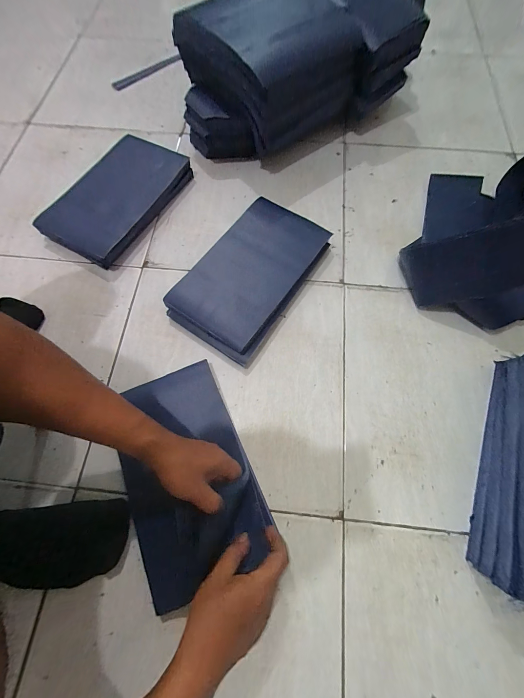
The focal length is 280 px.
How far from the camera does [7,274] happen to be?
0.56 metres

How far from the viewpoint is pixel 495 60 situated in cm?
75.8

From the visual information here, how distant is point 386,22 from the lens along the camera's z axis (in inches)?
20.50

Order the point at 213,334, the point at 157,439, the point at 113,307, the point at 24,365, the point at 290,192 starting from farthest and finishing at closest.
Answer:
1. the point at 290,192
2. the point at 113,307
3. the point at 213,334
4. the point at 157,439
5. the point at 24,365

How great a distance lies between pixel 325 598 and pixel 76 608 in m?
0.33

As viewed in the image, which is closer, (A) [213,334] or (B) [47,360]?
(B) [47,360]

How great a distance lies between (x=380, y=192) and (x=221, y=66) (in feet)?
1.27

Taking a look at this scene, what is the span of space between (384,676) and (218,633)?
0.789 feet

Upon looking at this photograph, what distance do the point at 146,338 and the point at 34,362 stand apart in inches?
9.59

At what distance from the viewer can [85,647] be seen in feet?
1.18

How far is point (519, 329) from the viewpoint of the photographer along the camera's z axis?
499 millimetres

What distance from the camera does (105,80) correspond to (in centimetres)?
75.7

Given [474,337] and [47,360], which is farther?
[474,337]

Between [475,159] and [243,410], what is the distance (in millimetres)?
764

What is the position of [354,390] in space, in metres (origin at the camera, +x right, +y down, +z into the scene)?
(0.157, 0.070, 0.471)

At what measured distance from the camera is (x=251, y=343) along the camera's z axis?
1.551ft

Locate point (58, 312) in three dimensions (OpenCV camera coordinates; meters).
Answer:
(-0.373, -0.068, 0.510)

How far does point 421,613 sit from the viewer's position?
1.187ft

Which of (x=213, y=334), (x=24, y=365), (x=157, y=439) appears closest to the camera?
(x=24, y=365)

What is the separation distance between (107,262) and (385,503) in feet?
2.13

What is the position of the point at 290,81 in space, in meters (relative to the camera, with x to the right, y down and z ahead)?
(0.052, -0.485, 0.505)

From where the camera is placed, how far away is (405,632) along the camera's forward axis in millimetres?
355

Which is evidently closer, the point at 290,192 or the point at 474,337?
the point at 474,337
